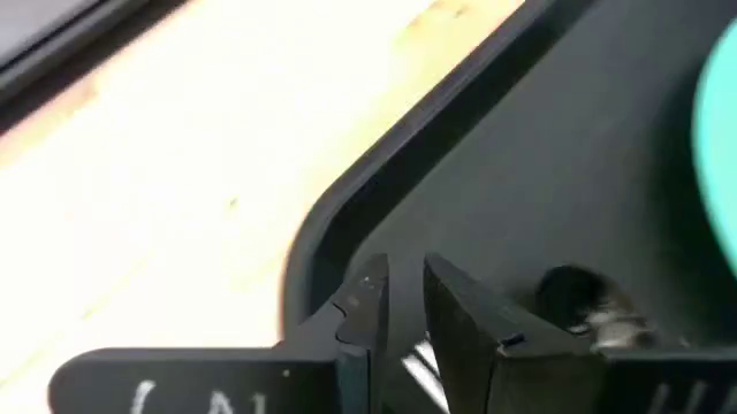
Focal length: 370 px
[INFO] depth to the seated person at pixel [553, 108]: No seated person in this image.
[INFO] the tray floor at pixel [553, 173] depth value: 0.174m.
